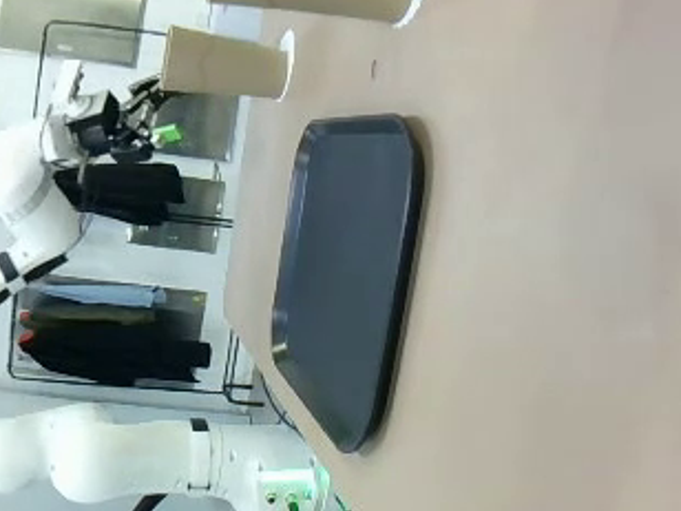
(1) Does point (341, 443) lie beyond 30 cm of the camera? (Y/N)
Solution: Y
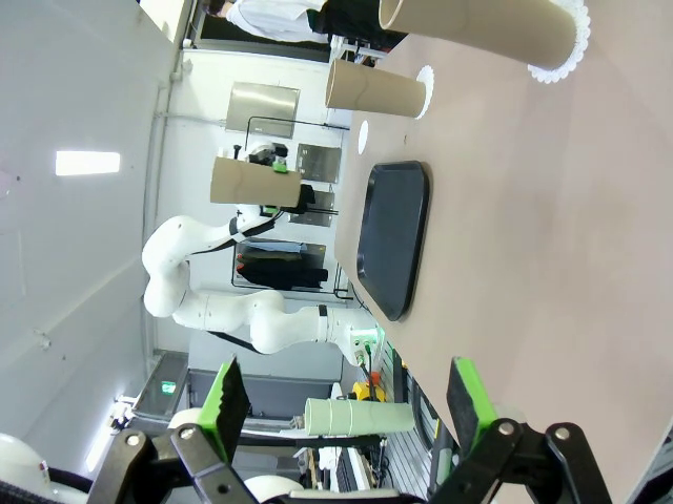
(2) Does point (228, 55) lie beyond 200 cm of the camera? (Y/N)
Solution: Y
